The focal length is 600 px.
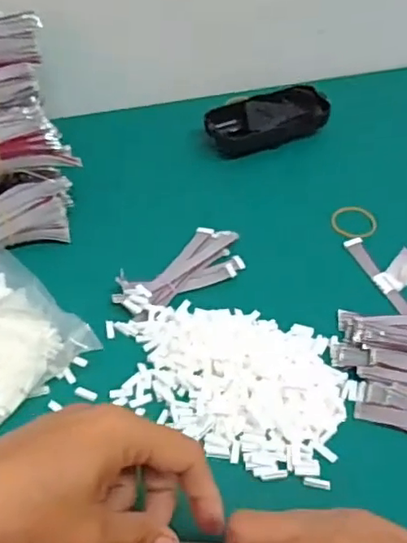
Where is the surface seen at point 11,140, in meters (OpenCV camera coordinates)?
(-0.132, -0.090, 0.414)

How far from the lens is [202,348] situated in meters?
0.37

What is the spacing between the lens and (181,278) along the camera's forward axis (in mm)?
420

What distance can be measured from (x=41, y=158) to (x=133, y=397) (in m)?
0.19

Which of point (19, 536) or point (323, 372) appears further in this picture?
point (323, 372)

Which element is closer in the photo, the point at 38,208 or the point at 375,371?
the point at 375,371

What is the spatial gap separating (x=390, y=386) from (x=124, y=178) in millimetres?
301

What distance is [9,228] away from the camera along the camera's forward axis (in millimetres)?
438

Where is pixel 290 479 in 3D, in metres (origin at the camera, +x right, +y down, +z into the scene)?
(0.048, 0.114, 0.325)

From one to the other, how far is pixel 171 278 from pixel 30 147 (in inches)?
5.31

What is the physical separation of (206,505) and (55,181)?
275 millimetres

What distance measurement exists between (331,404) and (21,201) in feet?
0.86

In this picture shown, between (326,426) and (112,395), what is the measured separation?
0.13 metres

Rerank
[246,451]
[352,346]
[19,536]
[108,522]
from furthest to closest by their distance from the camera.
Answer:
[352,346] > [246,451] > [108,522] > [19,536]

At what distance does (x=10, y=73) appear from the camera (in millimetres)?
460

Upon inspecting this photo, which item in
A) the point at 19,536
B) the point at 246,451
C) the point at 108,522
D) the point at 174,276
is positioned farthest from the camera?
the point at 174,276

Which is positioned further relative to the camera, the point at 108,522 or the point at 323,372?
the point at 323,372

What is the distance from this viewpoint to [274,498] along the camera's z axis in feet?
1.06

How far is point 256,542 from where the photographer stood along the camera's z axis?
24.2 cm

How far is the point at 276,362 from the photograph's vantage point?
0.36m

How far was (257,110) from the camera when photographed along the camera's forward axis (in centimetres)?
54.0

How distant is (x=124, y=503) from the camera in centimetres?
28.2

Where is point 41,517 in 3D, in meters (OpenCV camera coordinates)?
(-0.060, 0.091, 0.218)
